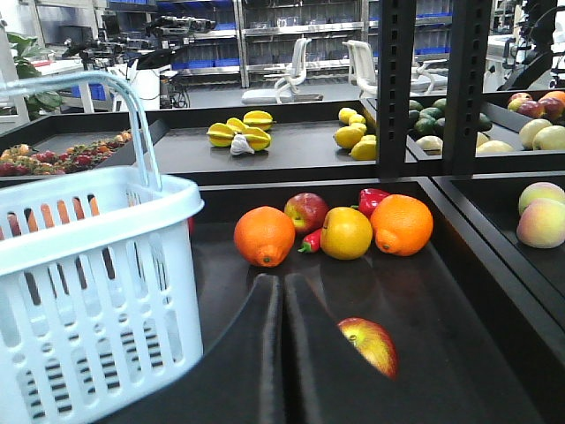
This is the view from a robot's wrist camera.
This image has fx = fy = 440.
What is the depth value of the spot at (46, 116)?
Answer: About 1.552 meters from the camera.
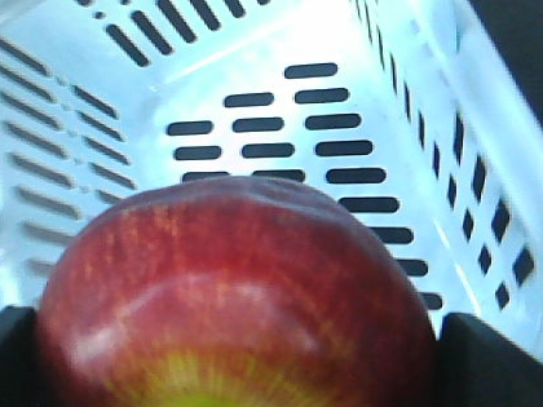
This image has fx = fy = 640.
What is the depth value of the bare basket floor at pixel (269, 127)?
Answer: About 0.378 meters from the camera.
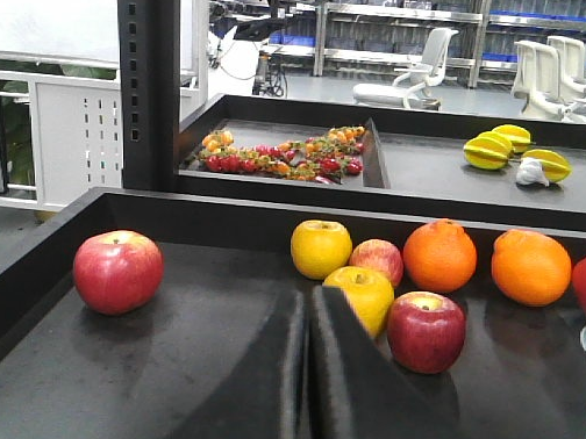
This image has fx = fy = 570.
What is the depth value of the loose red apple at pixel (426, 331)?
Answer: About 0.572 meters from the camera.
